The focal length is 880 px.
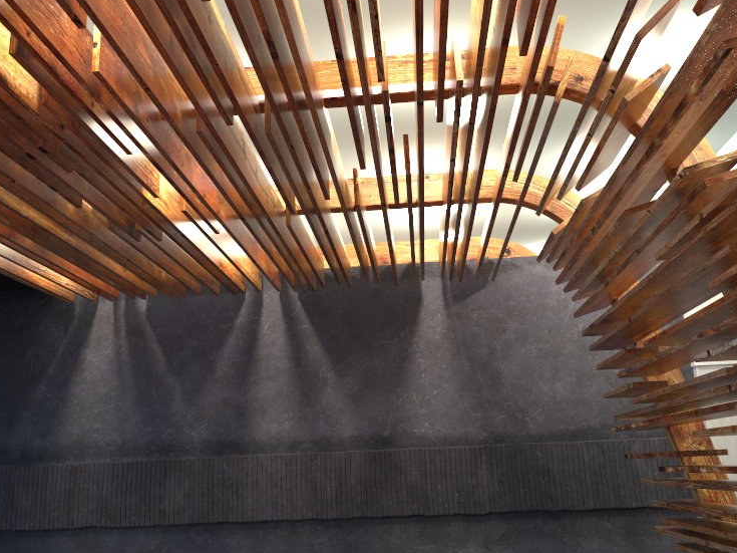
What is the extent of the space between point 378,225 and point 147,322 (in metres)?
2.07

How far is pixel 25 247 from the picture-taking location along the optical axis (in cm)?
513

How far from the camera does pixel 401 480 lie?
6.53 meters

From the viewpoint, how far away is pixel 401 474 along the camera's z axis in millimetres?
6539

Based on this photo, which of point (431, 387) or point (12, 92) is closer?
point (12, 92)

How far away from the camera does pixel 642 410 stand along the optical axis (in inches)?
180

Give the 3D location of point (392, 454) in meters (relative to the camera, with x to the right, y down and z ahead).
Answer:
(0.17, 1.25, 6.57)

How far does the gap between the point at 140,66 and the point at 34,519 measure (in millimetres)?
4759

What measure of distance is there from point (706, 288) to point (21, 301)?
5373 millimetres

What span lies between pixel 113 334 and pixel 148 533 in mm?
1466

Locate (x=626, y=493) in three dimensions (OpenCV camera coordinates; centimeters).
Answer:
(177, 147, 643)

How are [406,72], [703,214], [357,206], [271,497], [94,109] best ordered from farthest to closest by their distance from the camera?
[271,497] → [357,206] → [406,72] → [94,109] → [703,214]

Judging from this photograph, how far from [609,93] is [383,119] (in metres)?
2.22

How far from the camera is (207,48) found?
2751 millimetres

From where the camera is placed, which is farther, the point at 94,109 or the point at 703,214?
the point at 94,109

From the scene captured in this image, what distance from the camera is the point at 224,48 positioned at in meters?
2.97

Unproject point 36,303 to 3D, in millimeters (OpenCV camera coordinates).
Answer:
(-2637, 216, 6976)

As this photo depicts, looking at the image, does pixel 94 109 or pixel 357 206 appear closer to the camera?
pixel 94 109

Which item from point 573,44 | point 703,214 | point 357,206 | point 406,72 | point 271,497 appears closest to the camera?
point 703,214

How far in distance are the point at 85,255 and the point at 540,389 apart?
3.36 meters

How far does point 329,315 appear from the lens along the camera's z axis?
682 centimetres

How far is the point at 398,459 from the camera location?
21.5ft

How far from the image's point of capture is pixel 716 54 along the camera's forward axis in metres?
2.41
